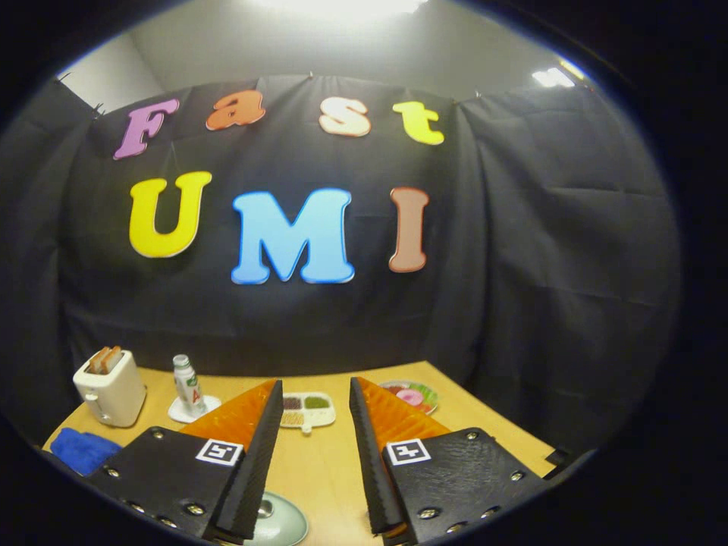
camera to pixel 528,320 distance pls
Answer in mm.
737 mm
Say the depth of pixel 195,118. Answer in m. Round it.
0.55 m
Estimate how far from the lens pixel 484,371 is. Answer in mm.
879 mm
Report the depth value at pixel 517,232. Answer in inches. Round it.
31 in
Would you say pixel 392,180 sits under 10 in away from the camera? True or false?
false
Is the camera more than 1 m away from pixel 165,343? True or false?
false
